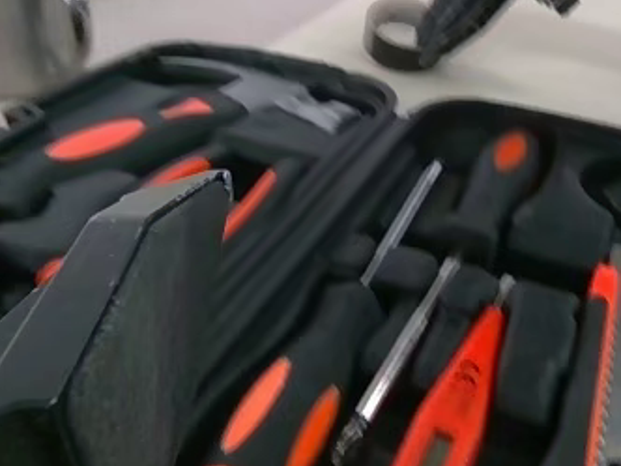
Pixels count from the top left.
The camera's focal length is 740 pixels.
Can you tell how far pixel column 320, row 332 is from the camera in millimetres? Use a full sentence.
From the viewpoint of this photo, pixel column 320, row 332 is 219 mm away.
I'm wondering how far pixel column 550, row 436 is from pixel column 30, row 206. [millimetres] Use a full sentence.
The direct distance between pixel column 30, row 206 and pixel column 550, row 436 works out to 188 mm.
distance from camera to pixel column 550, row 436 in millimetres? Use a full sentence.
From where the picture was taken, pixel column 550, row 436 is about 199 mm away.
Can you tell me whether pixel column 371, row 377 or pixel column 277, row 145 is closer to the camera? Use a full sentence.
The nearer to the camera, of pixel column 371, row 377 and pixel column 277, row 145, is pixel column 371, row 377.
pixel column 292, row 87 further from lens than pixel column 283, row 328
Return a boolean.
true
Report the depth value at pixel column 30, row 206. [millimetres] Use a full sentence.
In camera coordinates, pixel column 30, row 206 has a depth of 271 mm.
